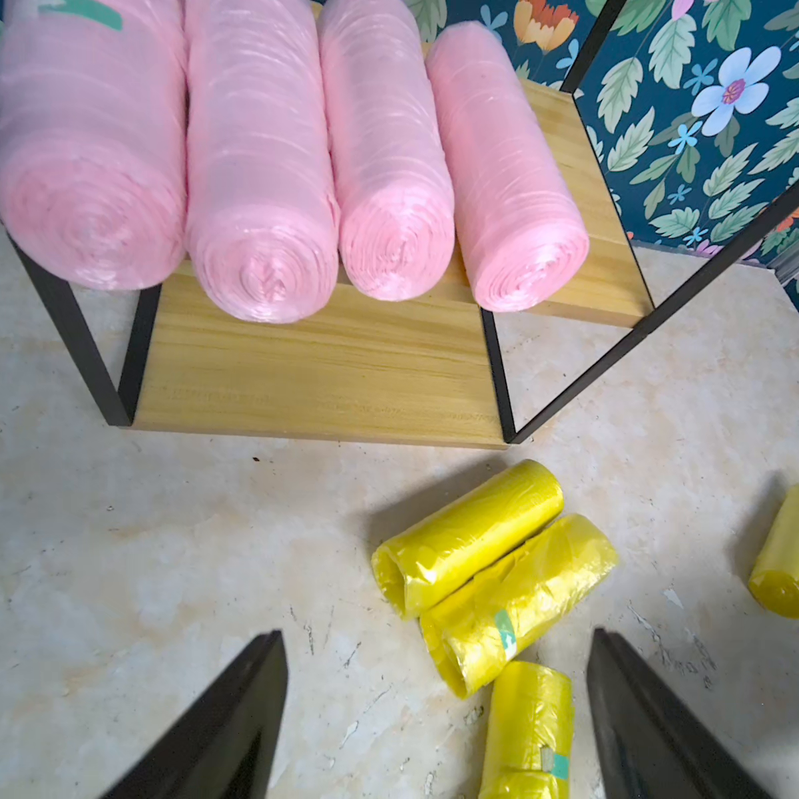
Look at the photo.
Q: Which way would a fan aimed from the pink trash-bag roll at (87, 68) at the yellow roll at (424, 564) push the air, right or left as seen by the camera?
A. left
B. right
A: B
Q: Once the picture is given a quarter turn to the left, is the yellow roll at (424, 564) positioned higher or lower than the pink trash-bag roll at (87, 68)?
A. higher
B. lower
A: A
